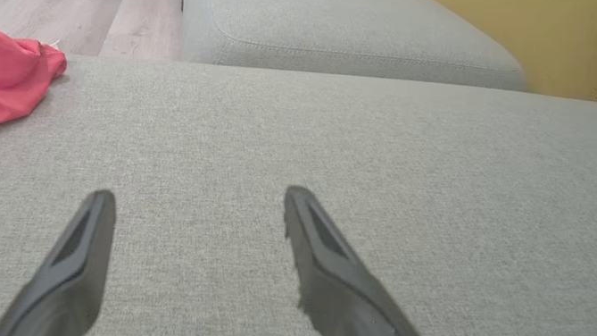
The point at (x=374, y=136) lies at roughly thirty-seven centimetres from the camera.
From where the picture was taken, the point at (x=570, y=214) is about thirty-four centimetres away.
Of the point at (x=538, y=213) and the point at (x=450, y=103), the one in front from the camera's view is the point at (x=538, y=213).
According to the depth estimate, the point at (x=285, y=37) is sixty-nine centimetres from the camera.
